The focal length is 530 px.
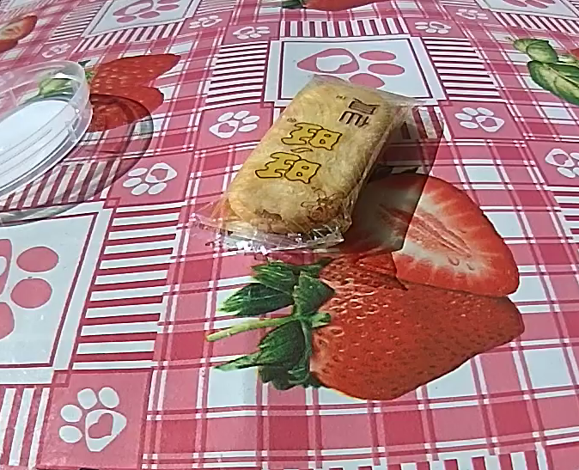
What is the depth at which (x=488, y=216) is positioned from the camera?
0.124 metres

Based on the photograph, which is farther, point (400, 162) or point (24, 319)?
point (400, 162)

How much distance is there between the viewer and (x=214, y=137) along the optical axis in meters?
0.156

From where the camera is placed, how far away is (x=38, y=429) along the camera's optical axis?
91mm

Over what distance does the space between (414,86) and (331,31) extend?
0.061 metres

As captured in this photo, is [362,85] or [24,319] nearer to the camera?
[24,319]

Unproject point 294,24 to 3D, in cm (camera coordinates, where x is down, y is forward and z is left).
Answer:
(-9.4, 22.5, 0.0)

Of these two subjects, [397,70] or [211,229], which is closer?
[211,229]

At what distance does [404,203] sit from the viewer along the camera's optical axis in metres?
0.129

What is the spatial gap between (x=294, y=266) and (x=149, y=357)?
36 millimetres

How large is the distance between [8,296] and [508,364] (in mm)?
114

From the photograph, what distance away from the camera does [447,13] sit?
23.2 cm

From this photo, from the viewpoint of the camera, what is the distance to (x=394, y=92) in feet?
0.564

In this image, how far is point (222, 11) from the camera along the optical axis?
0.249 m

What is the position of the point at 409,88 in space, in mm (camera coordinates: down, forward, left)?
(-51, 173, -39)

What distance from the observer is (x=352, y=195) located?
0.120m

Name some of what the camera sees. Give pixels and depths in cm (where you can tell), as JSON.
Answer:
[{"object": "clear plastic lid", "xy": [1, 141]}, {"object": "yellow rice cracker pack", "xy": [306, 158], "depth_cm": 12.5}]

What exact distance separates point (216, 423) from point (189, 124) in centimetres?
10.3
